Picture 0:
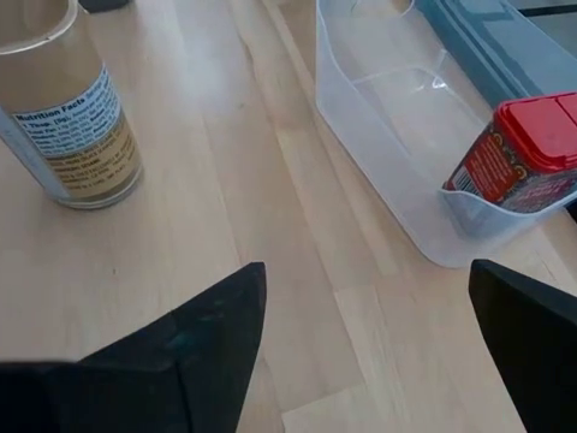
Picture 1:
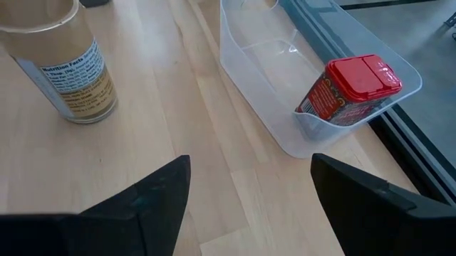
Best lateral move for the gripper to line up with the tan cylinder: left.
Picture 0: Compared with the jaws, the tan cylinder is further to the left in the image.
